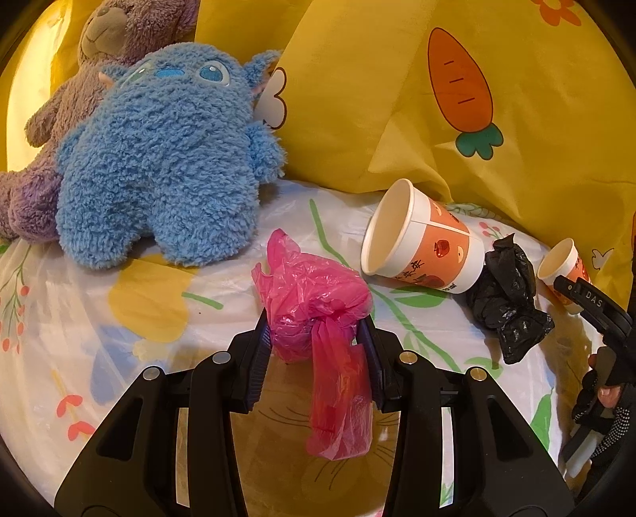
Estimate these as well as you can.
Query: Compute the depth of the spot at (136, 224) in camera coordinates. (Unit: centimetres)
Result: 13.4 centimetres
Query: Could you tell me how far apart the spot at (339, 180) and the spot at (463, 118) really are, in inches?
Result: 7.1 inches
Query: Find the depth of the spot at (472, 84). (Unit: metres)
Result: 0.176 metres
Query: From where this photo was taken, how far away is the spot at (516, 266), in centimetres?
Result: 12.4 centimetres
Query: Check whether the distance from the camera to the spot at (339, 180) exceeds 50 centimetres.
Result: no
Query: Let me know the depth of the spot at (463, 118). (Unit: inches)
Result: 8.3 inches
